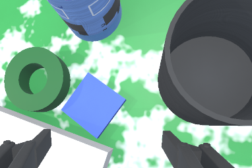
In the gripper's forward direction, the gap from the tips to the mug measures 0.037 m.
Measured against the claw, the mug lies right.
Depth-wise, along the approach, the tile at 93,105 lies in front of the fingers by 0.040 m.
The roll of tape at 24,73 is positioned to the gripper's left.
